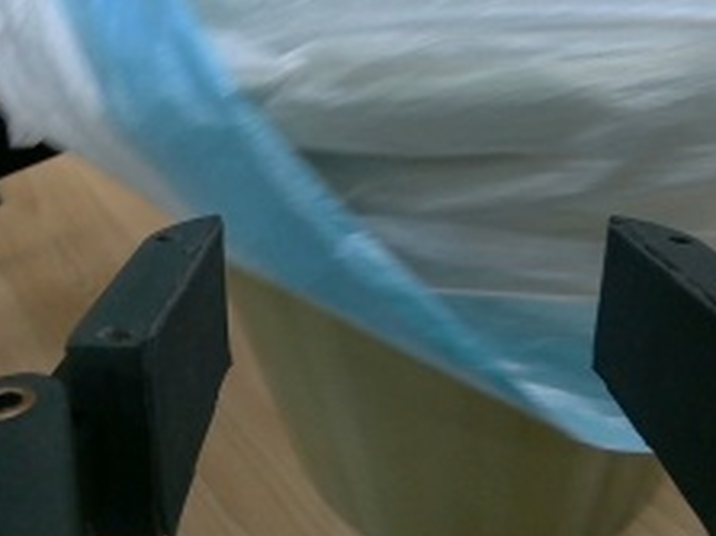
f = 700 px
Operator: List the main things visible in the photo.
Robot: lined bin, plastic liner, gripper fingers, wood-look surface
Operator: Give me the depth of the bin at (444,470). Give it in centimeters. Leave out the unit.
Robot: 21.3
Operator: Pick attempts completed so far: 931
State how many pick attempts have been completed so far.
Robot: 931 pick attempts
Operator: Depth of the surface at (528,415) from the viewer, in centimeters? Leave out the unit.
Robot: 19.3
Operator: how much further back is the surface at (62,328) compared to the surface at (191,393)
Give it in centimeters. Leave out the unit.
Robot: 28.8
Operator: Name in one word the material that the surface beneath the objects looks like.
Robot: wood
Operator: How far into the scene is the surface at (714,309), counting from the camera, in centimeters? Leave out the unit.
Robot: 7.9
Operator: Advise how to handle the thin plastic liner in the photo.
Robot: Grip it gently by its edge and pull slowly so that it doesn't tear.
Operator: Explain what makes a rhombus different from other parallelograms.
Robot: A rhombus has all four sides of equal length.
